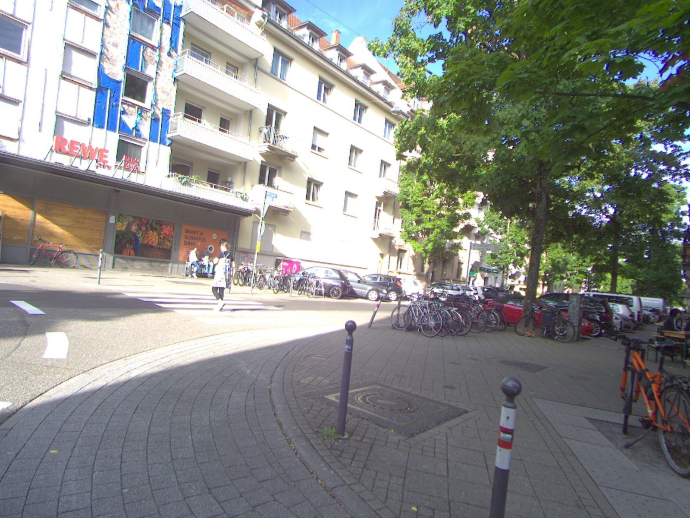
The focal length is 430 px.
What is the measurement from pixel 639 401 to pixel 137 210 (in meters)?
19.4

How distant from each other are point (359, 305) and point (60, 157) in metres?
13.5

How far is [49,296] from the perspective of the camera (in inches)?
374

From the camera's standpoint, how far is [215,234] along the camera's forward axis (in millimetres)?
22339

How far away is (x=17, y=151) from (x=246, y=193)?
10681 millimetres

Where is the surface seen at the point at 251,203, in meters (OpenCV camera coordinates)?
(-5.36, -3.03, 24.15)

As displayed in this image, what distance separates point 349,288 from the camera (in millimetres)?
21442

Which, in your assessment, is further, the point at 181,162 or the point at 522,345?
the point at 181,162

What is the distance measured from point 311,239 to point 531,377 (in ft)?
73.1

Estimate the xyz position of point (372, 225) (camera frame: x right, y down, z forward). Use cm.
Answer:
(211, -248, 3358)

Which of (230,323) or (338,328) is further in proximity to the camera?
(338,328)

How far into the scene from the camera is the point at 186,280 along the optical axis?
18.6 meters

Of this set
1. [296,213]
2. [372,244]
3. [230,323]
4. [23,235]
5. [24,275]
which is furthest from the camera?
[372,244]

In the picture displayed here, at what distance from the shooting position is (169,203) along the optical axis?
20.2 meters

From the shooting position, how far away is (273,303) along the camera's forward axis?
1466cm

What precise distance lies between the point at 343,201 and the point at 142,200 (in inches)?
576

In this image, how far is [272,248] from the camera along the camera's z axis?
84.1 feet

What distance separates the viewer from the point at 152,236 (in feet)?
64.5

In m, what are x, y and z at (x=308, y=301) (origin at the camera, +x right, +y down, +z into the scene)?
(-1.48, 1.69, 17.29)

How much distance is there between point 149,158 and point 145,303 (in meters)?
11.3

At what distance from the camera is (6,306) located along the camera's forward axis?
7596mm

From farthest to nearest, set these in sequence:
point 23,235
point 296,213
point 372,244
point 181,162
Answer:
1. point 372,244
2. point 296,213
3. point 181,162
4. point 23,235

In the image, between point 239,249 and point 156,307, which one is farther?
point 239,249
